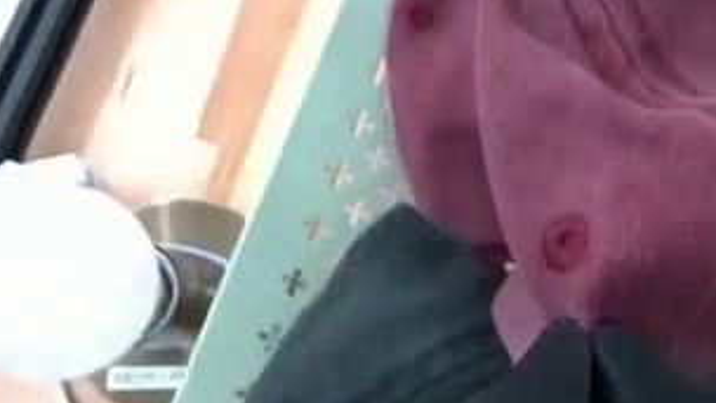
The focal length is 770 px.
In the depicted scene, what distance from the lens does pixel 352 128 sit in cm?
22.0

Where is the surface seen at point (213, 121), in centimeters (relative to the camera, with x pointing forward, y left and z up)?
(38.4, 6.6, 3.8)

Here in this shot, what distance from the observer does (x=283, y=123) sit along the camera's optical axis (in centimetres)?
38.1

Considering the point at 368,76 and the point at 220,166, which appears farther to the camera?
the point at 220,166

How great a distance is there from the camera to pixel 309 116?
22.1 centimetres

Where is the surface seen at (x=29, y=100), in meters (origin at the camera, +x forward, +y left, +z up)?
(0.385, 0.146, 0.045)

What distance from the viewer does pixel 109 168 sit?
38.3 cm

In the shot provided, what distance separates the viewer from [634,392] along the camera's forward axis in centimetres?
7.6

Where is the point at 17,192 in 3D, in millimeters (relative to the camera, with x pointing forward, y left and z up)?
(244, 96, 2)

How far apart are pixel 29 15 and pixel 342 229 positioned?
0.799 ft

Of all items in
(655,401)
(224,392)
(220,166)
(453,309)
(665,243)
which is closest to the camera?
(655,401)

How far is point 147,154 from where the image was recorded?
383mm

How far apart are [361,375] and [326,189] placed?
6.8cm

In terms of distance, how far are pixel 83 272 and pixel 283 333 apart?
0.066 m

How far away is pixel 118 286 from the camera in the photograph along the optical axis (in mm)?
242

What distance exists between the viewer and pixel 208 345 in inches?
8.27

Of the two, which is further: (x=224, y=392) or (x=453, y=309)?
(x=224, y=392)

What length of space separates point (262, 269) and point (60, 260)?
0.203 ft

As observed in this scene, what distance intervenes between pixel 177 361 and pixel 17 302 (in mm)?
122

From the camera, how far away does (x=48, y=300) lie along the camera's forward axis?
0.233 metres

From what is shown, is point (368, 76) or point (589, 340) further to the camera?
point (368, 76)

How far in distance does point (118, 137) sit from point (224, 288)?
0.195 meters

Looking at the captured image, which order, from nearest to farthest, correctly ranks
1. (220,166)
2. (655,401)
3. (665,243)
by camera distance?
(655,401), (665,243), (220,166)
